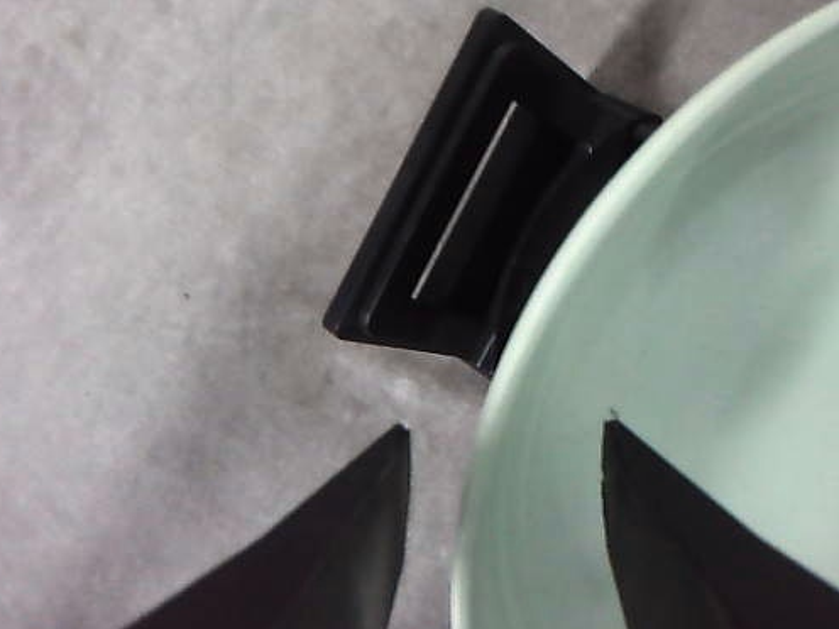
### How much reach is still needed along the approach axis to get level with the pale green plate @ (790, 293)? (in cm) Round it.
Estimated 4 centimeters.

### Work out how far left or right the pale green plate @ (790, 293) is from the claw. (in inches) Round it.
Best guess: 2 inches right.

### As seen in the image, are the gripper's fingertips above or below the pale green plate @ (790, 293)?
In the image, the gripper's fingertips are below the pale green plate @ (790, 293).

